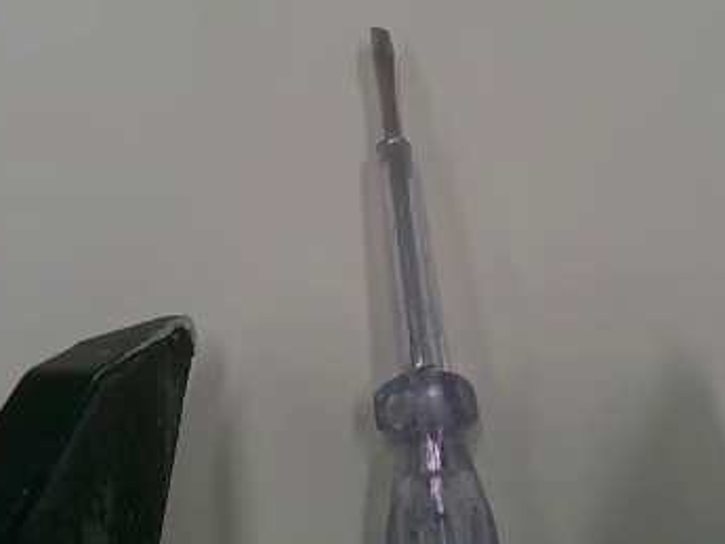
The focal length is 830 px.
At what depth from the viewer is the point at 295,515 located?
0.356 feet

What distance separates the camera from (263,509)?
0.358 feet

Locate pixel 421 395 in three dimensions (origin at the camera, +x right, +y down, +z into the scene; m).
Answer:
(0.008, 0.017, 0.112)

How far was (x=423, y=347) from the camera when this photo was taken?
0.12 m

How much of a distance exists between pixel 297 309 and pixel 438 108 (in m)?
0.04

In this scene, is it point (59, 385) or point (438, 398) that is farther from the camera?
point (438, 398)

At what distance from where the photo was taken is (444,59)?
0.15m

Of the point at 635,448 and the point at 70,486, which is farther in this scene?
the point at 635,448

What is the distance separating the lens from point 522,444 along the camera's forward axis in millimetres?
111

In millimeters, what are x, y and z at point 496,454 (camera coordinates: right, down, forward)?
(18, 25, 111)

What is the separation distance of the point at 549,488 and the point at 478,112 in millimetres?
65

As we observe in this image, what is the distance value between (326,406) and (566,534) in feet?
0.12

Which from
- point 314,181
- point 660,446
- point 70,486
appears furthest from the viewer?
point 314,181

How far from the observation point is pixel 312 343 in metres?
0.12

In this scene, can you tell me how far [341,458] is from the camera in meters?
0.11

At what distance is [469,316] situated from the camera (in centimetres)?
12.0

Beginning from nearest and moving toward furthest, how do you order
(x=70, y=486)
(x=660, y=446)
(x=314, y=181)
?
(x=70, y=486), (x=660, y=446), (x=314, y=181)

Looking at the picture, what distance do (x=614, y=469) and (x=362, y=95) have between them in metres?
0.07

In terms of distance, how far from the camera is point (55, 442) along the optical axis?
0.07m

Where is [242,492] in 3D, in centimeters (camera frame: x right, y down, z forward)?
(-1.6, 2.9, 11.0)

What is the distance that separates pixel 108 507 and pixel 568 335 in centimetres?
7.1
